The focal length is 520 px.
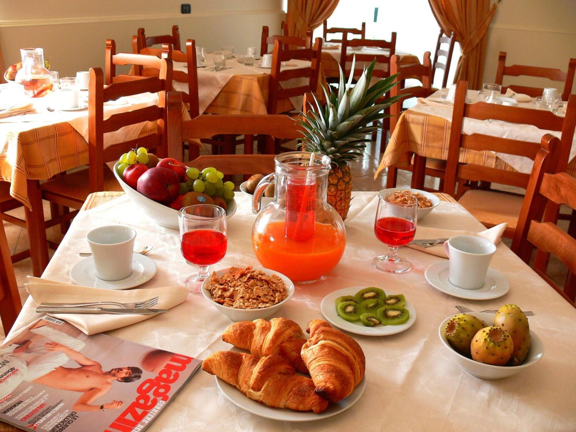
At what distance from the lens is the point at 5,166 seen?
6.73 feet

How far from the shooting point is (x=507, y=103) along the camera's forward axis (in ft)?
9.48

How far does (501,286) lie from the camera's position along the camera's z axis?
1003mm

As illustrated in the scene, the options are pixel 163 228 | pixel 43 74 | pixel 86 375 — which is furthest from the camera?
pixel 43 74

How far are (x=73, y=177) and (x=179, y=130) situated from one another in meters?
1.06

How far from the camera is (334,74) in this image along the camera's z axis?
4828 millimetres

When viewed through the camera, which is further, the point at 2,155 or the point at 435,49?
the point at 435,49

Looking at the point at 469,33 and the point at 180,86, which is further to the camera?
the point at 469,33

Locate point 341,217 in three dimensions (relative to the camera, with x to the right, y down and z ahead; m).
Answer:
(0.12, 0.00, 1.17)

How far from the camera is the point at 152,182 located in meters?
1.17

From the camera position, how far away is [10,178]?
2.07 metres

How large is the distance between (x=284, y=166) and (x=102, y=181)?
1.41 m

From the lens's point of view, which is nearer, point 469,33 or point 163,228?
point 163,228

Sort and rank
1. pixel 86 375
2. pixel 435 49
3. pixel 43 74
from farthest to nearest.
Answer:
pixel 435 49
pixel 43 74
pixel 86 375

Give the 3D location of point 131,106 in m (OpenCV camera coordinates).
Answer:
(-0.75, -0.53, 2.50)

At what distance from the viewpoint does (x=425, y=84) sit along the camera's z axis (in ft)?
10.1

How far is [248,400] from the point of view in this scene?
0.67 meters

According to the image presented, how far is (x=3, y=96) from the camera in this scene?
2.48 meters

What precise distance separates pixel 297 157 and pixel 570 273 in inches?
37.4

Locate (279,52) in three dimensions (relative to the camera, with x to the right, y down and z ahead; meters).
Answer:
(-0.06, -1.06, 3.36)

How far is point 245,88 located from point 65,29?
1668mm

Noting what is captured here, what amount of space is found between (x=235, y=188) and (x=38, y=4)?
1988 mm

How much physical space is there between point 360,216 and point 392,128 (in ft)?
5.58
